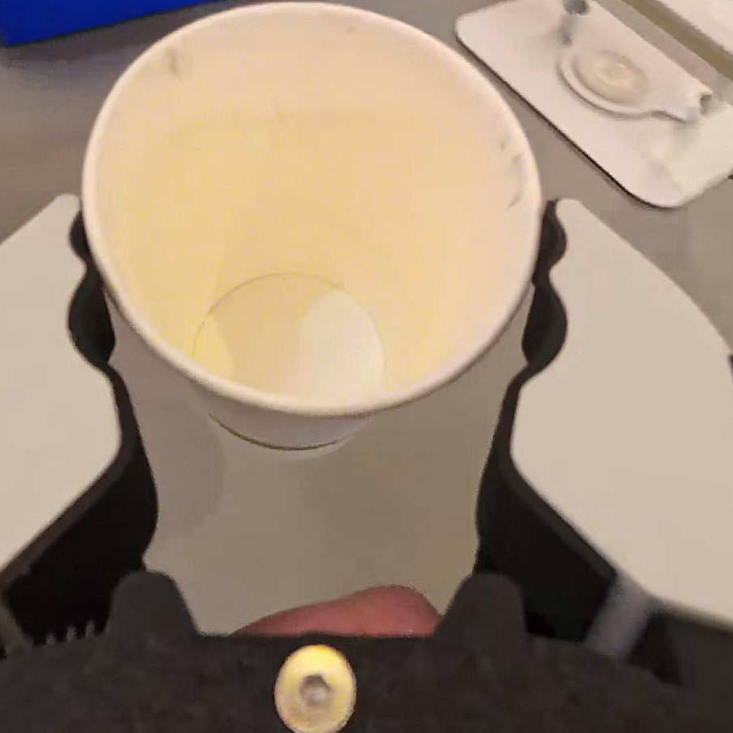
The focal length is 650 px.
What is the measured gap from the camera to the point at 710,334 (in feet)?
0.307

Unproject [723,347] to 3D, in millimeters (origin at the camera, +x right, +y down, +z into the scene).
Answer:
(47, -4, 92)

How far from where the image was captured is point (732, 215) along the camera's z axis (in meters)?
0.465

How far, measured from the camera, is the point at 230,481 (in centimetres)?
29.9

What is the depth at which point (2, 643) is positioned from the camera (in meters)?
0.065

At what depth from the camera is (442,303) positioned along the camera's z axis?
0.497 feet

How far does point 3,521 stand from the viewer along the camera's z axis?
2.63 inches

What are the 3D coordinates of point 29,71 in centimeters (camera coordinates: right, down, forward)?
(-21.5, -18.8, 36.9)

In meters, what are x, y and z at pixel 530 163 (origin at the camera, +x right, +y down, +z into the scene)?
(0.031, -0.040, 0.122)

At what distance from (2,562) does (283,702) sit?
0.099 feet

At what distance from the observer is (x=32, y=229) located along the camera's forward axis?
0.103 meters

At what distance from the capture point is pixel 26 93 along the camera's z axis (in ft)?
1.188

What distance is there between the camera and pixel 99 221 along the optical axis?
0.352ft
